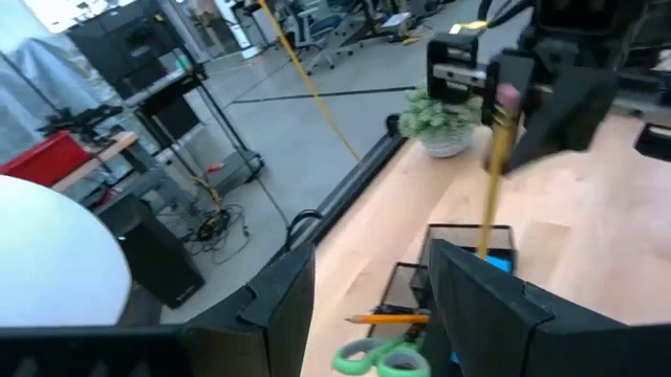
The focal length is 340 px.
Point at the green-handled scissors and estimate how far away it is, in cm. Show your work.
Pixel: (392, 355)
Endpoints: (334, 356), (421, 356)
Span in pixels = 421 − 334 = 87 px
Real span ≈ 6.9 cm
Distance = focal length × real span / span in pixels = 340 × 6.9 / 87 = 27.0 cm
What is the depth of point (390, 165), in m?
0.707
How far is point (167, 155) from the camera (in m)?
2.612
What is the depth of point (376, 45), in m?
4.713
